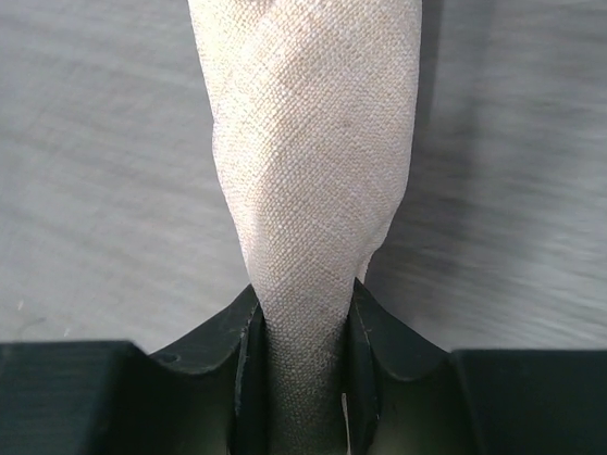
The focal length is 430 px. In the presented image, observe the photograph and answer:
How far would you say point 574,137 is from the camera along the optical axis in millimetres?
111

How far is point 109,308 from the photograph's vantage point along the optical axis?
8.23 inches

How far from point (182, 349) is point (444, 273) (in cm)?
8.9

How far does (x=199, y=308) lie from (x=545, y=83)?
15.1 centimetres

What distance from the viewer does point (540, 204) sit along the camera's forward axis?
119 millimetres

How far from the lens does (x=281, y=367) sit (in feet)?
0.35

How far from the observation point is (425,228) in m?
0.14

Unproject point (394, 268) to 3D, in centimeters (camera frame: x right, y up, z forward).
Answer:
(3.1, -1.4, 14.3)

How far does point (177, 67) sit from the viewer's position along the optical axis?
0.498ft

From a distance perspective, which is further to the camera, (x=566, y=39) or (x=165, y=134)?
(x=165, y=134)

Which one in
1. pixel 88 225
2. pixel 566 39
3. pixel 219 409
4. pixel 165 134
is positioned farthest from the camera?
pixel 88 225

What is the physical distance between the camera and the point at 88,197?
190 mm

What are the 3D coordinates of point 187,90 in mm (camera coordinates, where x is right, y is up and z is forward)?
(-41, 49, 153)

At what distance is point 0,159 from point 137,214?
0.08 meters

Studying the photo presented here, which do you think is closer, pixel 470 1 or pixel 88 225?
pixel 470 1

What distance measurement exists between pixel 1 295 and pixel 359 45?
0.25 m

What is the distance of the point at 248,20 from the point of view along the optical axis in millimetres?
99

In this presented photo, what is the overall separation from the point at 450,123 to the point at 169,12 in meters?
0.10

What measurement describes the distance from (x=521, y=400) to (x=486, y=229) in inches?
4.13

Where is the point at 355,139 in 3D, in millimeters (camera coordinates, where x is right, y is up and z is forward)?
(12, 20, 97)

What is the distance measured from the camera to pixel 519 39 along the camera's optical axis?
0.11 meters

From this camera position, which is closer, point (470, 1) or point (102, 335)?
point (470, 1)

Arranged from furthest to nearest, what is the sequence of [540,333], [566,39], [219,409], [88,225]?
[88,225] → [540,333] → [566,39] → [219,409]
